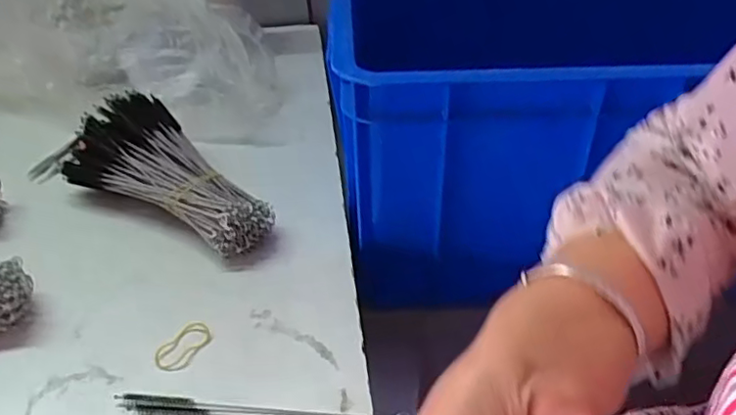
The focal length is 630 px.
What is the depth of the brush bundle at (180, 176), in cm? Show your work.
Edge pixels: (80, 125), (275, 216)
True size ≈ 19.2 cm
Size in the image = √((275 - 80)² + (216 - 125)²) = 215 px
Distance = focal length · true size / size in the image = 630 · 19.2 / 215 = 56.3 cm
